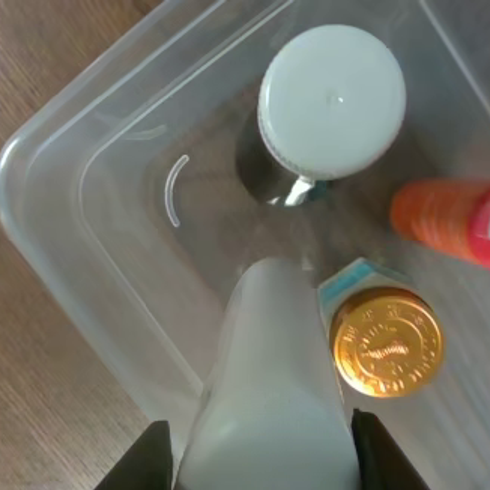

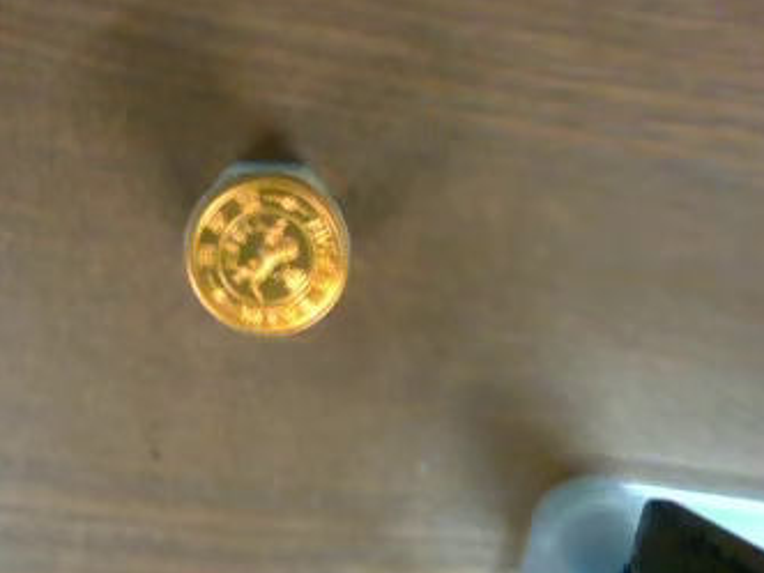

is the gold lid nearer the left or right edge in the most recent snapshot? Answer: left
